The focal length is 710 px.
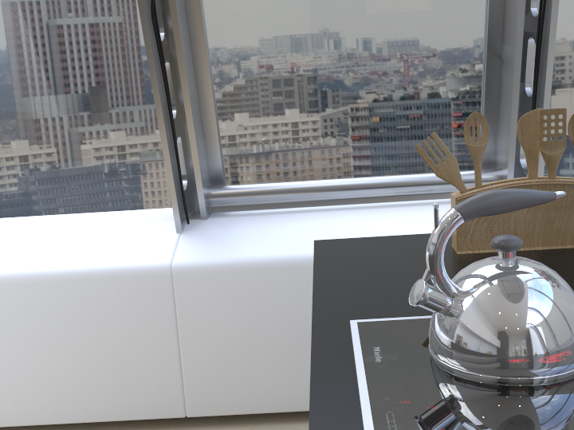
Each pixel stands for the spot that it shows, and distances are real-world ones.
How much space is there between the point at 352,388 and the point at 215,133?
2.02m

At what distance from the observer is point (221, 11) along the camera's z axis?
2.62 m

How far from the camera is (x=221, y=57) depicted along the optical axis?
8.86 ft

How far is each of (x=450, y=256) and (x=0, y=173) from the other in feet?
6.96

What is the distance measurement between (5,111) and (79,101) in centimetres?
30

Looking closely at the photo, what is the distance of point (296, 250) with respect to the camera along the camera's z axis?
99.5 inches

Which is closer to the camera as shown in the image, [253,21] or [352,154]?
[253,21]

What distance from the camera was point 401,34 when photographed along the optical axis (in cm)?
264

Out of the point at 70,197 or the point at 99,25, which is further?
the point at 70,197

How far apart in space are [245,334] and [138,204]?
810 millimetres

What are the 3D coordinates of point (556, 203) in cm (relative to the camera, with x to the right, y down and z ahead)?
(57, -2, 149)

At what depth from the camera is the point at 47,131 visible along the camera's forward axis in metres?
2.86

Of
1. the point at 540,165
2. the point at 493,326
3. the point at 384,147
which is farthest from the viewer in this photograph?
the point at 384,147

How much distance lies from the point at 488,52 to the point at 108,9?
1.43 meters

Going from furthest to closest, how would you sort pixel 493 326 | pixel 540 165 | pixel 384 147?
pixel 384 147, pixel 540 165, pixel 493 326

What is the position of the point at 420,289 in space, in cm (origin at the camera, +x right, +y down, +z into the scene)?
(18, 10, 94)

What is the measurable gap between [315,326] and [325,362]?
152mm

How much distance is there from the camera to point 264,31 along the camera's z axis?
2648 millimetres

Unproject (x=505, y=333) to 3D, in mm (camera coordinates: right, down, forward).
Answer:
(274, 149, 884)

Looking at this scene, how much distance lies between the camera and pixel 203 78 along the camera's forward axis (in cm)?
271

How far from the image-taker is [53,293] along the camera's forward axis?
8.37 feet

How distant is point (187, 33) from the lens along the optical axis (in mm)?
2588

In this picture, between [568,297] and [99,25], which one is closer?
[568,297]
